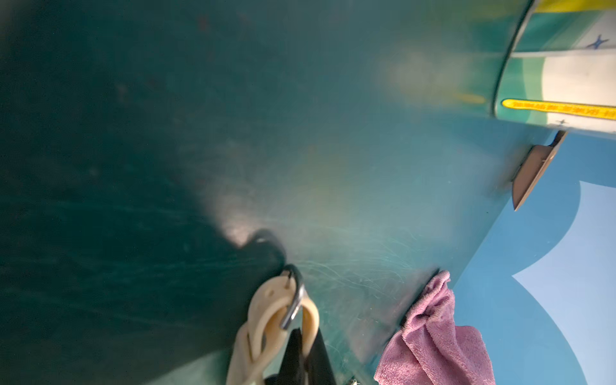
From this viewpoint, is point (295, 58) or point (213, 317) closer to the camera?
point (295, 58)

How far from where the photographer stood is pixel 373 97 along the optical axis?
0.07 meters

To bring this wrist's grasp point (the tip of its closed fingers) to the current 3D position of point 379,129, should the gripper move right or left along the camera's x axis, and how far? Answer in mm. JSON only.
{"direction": "right", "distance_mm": 30}

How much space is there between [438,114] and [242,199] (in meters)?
0.11

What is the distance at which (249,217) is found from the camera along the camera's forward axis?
0.216ft

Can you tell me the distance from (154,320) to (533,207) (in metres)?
0.63

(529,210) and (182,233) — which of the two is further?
(529,210)

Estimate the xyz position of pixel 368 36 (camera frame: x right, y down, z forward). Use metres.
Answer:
(0.019, -0.047, 0.063)

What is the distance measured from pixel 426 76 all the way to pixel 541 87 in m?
0.07

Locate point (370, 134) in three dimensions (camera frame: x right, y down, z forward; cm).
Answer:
(2.6, -2.7, 8.3)

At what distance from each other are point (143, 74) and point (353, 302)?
0.502 ft

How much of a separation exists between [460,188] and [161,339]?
227mm

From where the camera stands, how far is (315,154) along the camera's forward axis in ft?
0.23

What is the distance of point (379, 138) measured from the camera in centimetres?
8.7

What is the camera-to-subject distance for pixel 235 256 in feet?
0.23

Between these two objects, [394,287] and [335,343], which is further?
[394,287]

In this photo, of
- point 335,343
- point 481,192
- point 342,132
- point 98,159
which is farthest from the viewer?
point 481,192

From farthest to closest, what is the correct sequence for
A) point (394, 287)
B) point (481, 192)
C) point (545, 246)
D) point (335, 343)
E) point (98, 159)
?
point (545, 246) → point (481, 192) → point (394, 287) → point (335, 343) → point (98, 159)

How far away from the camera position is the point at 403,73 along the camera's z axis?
79 mm

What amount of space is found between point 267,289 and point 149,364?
1.59 inches

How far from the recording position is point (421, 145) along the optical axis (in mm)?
111

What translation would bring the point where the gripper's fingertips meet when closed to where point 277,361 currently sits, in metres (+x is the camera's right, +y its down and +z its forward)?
(-0.013, 0.020, 0.011)

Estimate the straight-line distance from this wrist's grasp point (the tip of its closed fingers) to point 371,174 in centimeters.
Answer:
7.1

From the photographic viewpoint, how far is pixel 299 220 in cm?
8.0

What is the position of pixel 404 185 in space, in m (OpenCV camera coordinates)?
(0.056, -0.012, 0.120)

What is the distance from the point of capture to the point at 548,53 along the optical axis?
108mm

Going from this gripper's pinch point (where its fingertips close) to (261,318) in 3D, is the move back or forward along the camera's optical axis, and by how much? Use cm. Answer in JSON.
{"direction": "back", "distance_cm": 2.0}
